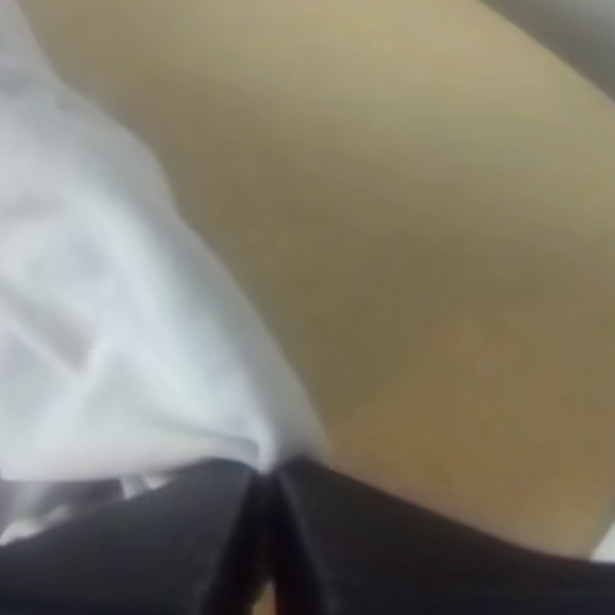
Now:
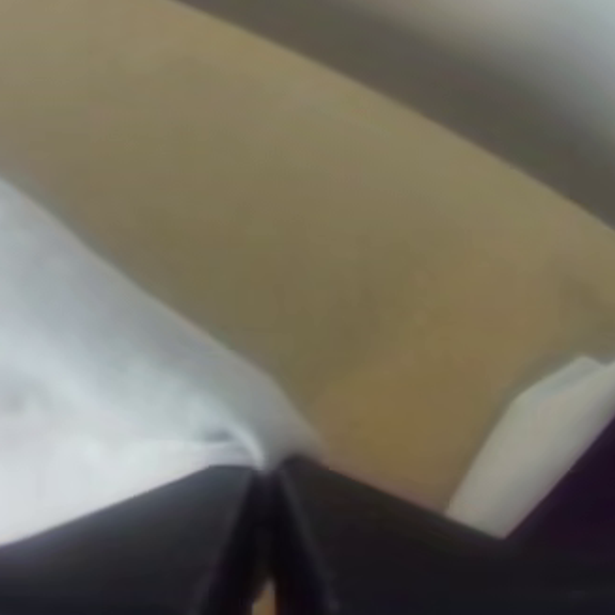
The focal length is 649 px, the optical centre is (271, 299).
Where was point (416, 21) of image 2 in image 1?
out of view
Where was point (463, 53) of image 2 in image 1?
[590, 30]
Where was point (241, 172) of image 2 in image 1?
[392, 112]
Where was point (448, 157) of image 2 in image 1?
out of view
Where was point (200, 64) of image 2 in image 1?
out of view
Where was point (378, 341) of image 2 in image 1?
[540, 345]
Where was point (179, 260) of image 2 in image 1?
[310, 209]
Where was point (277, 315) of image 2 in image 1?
[426, 296]
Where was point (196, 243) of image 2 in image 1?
[333, 191]
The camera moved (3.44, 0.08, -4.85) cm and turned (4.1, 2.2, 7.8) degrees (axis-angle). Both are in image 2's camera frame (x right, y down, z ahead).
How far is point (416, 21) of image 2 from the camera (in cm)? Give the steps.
Match in image 1: out of view, so can't triangulate
Depth by eye ≈ 45.2 cm
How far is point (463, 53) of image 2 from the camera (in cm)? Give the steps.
Match in image 1: (590, 30)
Lens distortion: too large to triangulate
Depth by eye ≈ 45.2 cm
